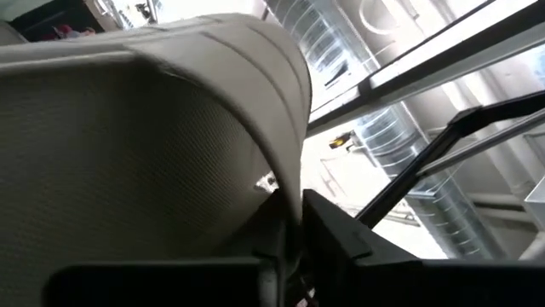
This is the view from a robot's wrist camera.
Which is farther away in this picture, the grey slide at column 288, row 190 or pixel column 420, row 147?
Pixel column 420, row 147 is the farther one.

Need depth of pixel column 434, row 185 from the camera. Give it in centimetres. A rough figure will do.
Approximately 227 centimetres.

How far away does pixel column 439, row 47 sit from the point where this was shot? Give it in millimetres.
Around 1171 millimetres.

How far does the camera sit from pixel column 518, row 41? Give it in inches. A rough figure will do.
Close to 37 inches.

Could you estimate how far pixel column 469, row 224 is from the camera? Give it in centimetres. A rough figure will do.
Around 234 centimetres.

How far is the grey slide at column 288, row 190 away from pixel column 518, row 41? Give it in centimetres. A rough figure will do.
Straight line: 125 centimetres.

